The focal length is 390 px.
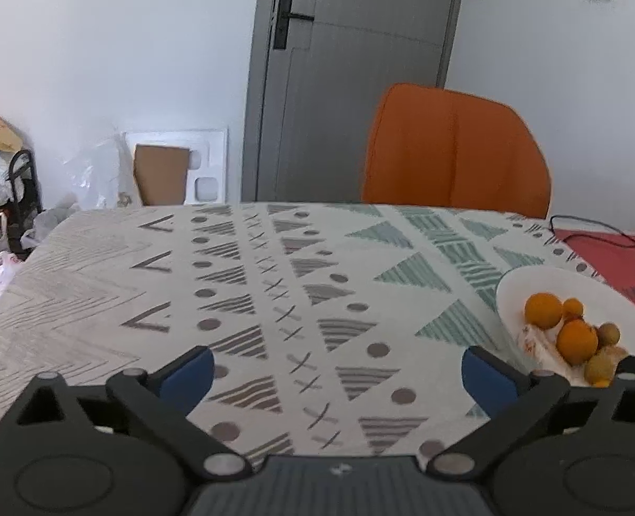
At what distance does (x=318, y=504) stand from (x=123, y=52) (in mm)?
1705

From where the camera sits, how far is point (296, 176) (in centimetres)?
172.4

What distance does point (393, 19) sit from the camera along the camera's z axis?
1433 mm

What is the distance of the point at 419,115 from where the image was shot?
743mm

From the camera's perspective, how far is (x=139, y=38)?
1.27 meters

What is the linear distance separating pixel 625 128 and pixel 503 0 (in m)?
0.76

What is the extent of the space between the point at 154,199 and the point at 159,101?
0.42 m

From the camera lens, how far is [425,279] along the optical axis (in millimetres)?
387

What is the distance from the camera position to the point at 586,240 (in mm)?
558

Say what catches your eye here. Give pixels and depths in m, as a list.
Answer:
- plate [517,285]: 0.344 m
- orange chair [454,153]: 0.808 m
- rack [30,169]: 1.372 m

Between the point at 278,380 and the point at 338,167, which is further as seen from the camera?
the point at 338,167

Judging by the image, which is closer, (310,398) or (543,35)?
(310,398)

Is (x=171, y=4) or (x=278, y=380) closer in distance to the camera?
(x=278, y=380)

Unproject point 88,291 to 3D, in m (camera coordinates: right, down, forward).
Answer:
(-0.209, 0.030, 0.311)

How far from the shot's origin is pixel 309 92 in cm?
154.5

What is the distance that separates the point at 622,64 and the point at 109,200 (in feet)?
5.81

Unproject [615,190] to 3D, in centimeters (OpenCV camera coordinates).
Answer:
(79.8, -18.3, 81.7)

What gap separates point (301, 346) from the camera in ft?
0.95
